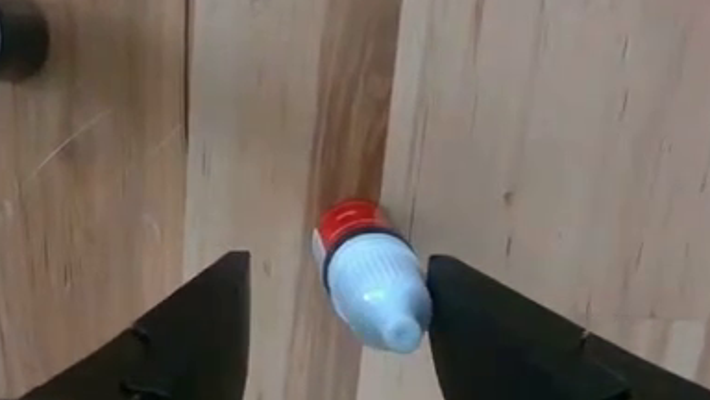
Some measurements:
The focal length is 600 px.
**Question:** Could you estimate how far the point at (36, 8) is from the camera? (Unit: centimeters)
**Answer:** Maybe 11.4 cm.

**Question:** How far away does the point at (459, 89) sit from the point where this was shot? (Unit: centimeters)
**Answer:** Its depth is about 13.5 cm.

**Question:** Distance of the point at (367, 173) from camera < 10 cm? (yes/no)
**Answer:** no

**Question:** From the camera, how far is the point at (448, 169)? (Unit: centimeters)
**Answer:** Looks like 14.0 cm.

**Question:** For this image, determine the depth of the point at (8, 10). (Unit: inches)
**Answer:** About 4.0 in from the camera.

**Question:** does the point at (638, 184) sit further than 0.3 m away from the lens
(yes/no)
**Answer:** no

